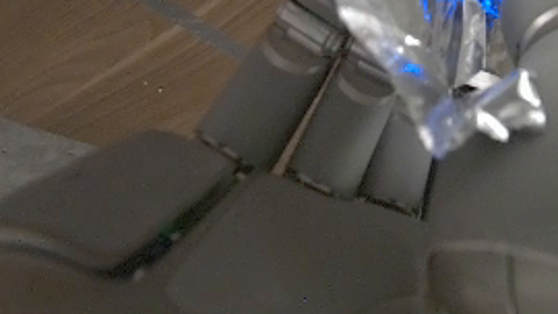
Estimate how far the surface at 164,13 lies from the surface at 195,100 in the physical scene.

Approx. 12.6 centimetres

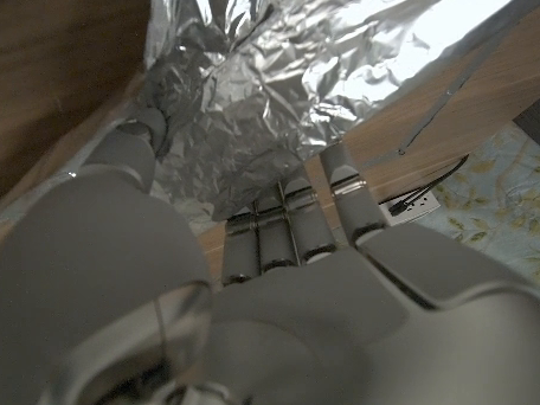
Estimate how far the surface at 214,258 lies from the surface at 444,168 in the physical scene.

Approx. 42.6 centimetres

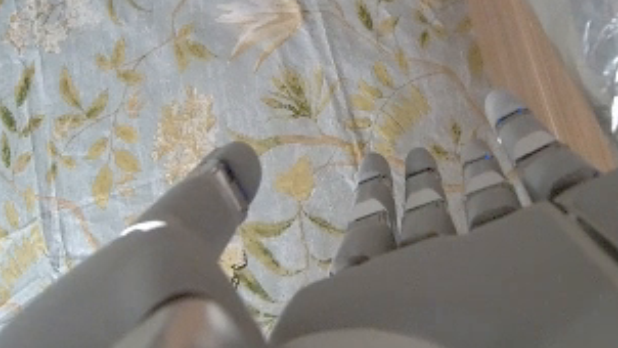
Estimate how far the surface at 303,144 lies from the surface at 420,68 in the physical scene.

Approx. 14.9 centimetres

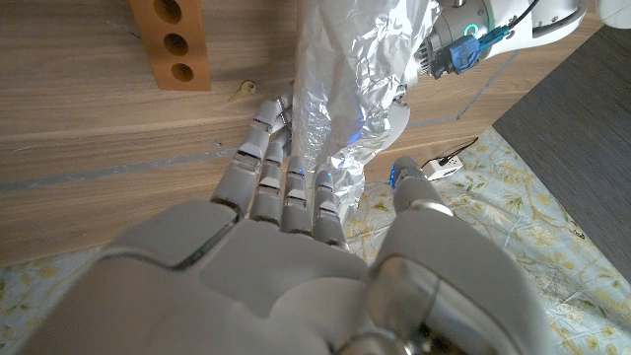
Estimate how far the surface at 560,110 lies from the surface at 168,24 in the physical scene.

Approx. 221.5 centimetres

